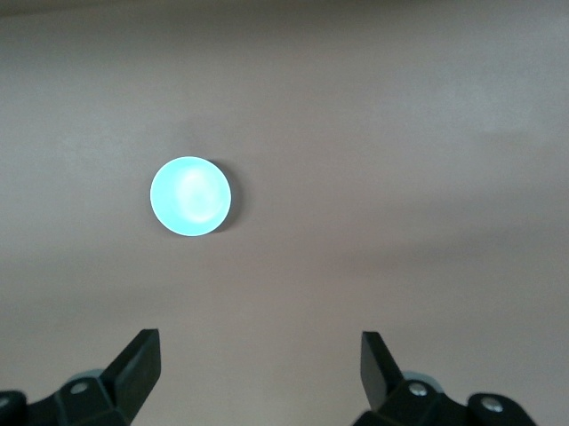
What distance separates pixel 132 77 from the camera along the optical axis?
20.81 inches

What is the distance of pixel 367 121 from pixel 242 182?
222mm

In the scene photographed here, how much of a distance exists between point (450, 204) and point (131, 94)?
1.775ft

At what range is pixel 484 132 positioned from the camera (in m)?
0.549

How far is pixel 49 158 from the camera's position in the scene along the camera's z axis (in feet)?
1.784

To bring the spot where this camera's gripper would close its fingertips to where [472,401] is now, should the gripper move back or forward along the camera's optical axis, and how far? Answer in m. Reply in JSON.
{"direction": "back", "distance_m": 0.066}

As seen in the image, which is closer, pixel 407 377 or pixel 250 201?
pixel 250 201

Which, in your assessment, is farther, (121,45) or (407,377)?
(407,377)

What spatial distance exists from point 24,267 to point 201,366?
0.340m

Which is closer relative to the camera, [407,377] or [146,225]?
[146,225]

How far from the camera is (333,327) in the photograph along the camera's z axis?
0.592 m

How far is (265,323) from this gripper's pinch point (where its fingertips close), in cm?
44.6

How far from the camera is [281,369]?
0.602m

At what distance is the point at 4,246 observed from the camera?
0.563 metres

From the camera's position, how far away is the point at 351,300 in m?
0.586

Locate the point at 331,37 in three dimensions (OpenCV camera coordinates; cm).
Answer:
(6.8, -27.2, 52.5)

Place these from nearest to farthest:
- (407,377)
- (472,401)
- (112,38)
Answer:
(472,401), (112,38), (407,377)

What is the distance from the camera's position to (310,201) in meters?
0.561

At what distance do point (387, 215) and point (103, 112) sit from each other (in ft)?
1.580

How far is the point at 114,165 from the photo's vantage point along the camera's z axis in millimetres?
548

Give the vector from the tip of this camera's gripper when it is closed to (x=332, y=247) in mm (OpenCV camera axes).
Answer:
(86, -5, 409)

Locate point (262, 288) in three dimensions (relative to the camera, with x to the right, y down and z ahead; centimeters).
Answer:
(-4.1, 12.6, 58.1)

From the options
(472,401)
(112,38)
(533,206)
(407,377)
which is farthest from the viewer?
(407,377)

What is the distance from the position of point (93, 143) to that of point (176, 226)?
18.8 centimetres

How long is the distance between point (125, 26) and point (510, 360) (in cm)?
84.9

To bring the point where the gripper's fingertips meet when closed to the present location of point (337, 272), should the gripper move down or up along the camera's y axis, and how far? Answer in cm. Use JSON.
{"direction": "down", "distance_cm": 3.9}

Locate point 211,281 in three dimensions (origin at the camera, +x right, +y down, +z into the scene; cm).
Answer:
(-12.7, 11.4, 57.8)
